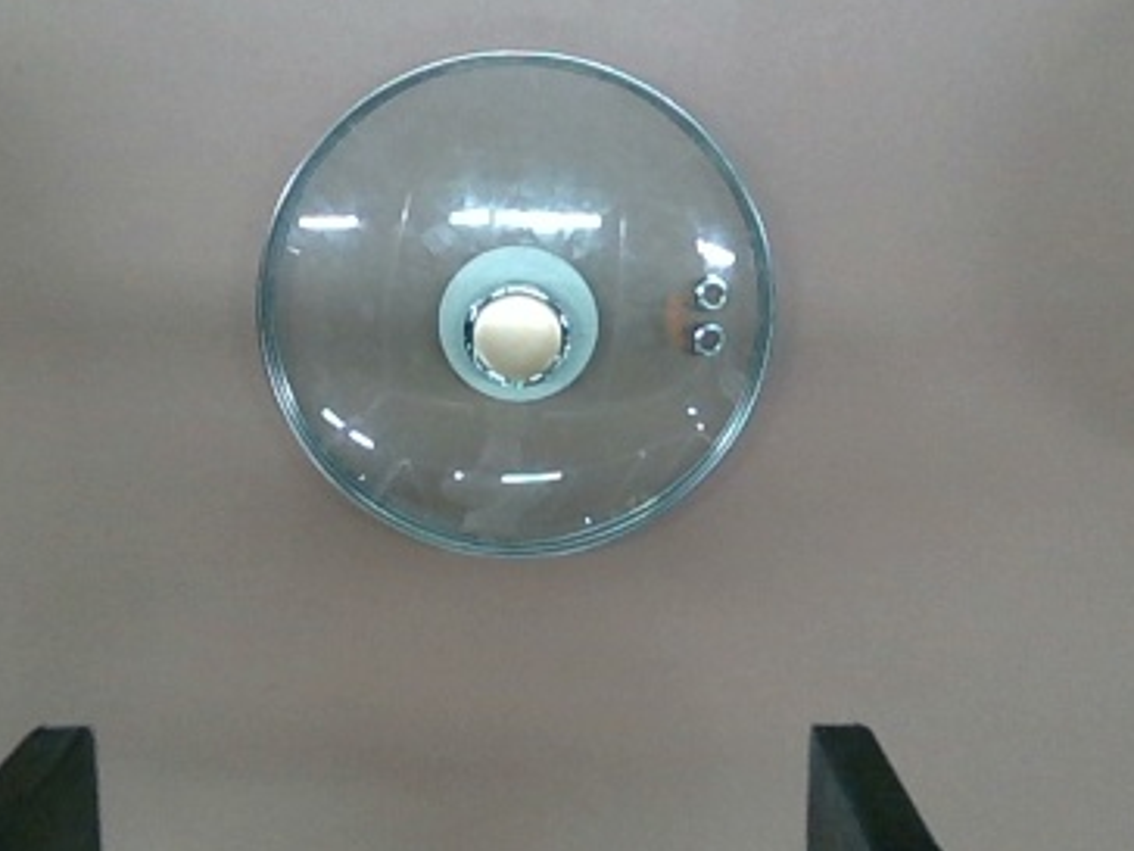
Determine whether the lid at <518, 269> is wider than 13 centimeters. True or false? true
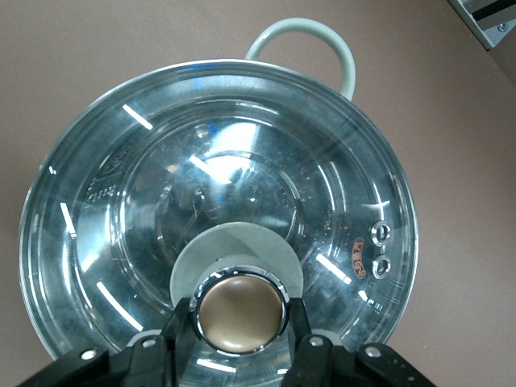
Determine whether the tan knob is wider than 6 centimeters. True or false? false
